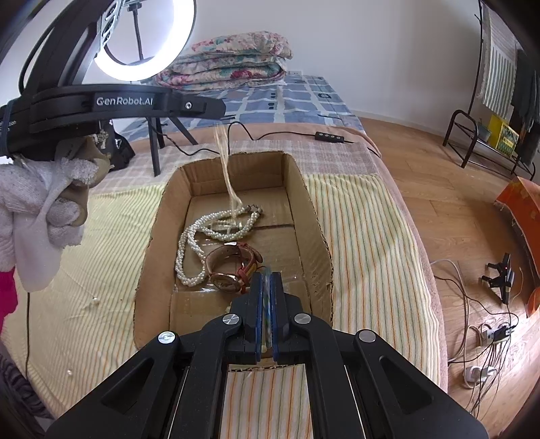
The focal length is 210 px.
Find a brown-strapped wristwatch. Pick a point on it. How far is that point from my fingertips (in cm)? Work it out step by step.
Where the fingertips would meet: pixel (267, 281), depth ≈ 12.9 cm
Brown-strapped wristwatch: pixel (235, 282), depth ≈ 19.9 cm
Ahead = object depth - fingertip depth = 19.9 - 12.9 = 7.0 cm
Right of the fingertips ≈ -3.1 cm
Down from the fingertips ≈ 2.1 cm
Straight-line distance = √(ahead² + right² + down²) = √(7.0² + (-3.1)² + 2.1²) = 7.9 cm
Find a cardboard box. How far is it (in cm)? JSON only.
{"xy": [289, 239], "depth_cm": 26.0}
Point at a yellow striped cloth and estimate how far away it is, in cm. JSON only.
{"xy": [381, 293], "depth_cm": 20.5}
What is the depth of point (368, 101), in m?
1.28
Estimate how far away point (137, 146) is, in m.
0.52
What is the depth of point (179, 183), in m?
0.28
